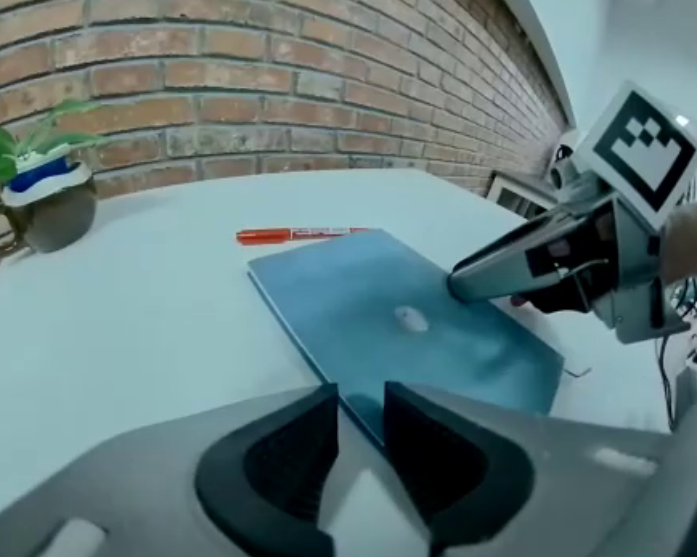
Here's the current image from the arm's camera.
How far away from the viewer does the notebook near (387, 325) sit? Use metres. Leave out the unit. 0.154
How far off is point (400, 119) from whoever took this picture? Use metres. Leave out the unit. 0.606
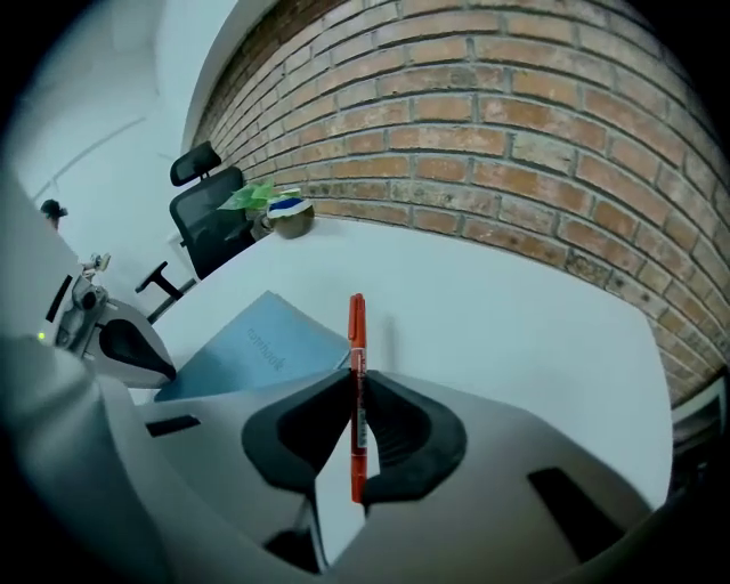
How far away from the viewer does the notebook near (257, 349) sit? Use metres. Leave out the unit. 0.155
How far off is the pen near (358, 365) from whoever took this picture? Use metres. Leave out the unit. 0.115
